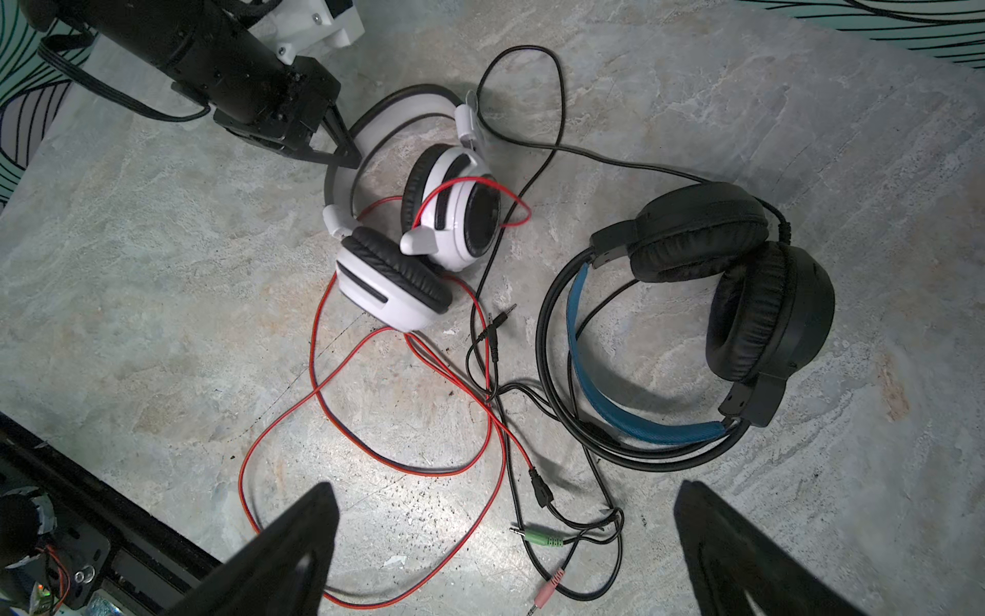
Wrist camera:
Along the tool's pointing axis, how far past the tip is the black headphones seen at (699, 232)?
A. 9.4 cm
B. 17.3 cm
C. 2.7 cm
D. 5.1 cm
B

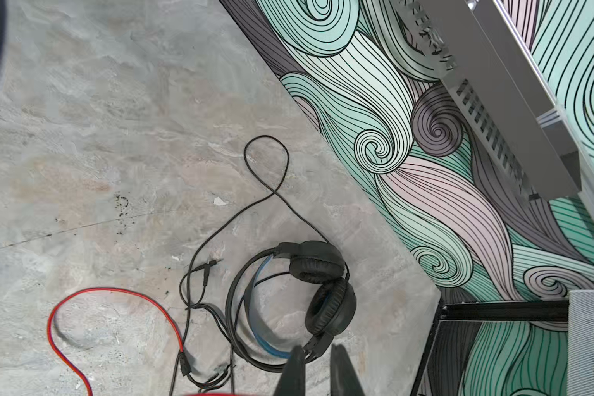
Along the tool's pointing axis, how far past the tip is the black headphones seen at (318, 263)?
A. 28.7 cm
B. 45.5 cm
A

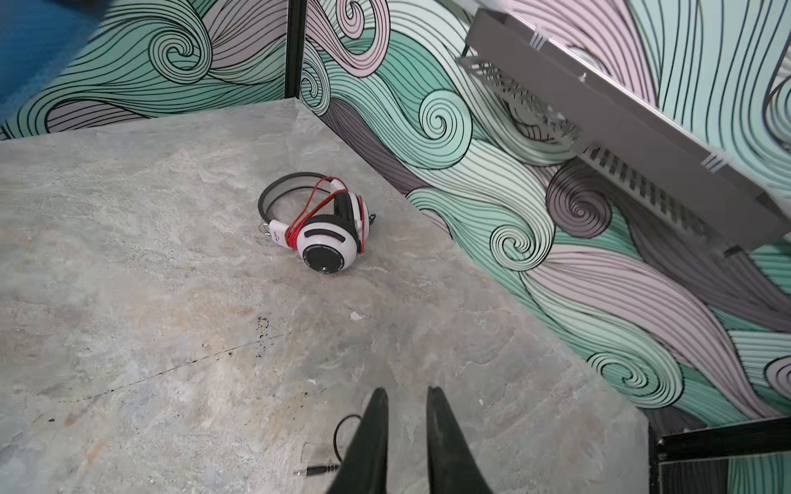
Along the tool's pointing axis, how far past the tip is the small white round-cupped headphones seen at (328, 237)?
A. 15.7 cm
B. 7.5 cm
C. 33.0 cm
C

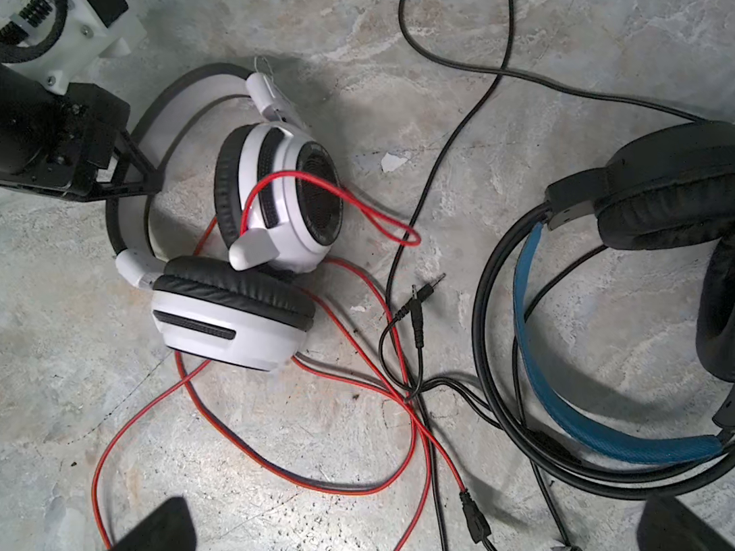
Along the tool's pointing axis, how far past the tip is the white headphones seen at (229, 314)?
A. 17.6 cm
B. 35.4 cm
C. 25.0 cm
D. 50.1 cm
A

